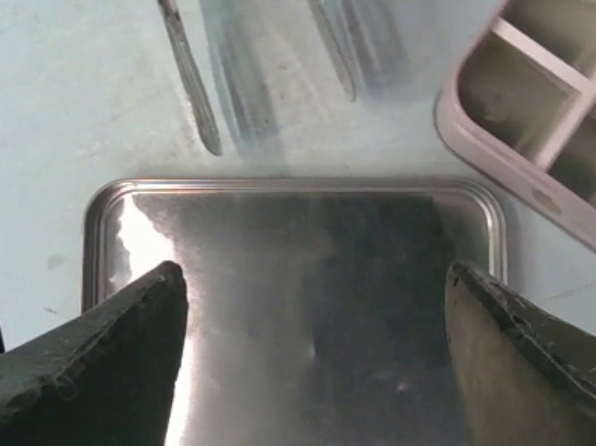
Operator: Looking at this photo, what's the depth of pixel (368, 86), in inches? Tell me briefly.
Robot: Its depth is about 11.7 in.
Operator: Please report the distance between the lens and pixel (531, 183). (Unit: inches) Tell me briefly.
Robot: Approximately 9.6 in.
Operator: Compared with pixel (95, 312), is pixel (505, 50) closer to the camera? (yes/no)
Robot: No.
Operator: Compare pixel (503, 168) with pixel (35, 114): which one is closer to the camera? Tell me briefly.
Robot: The nearer one is pixel (503, 168).
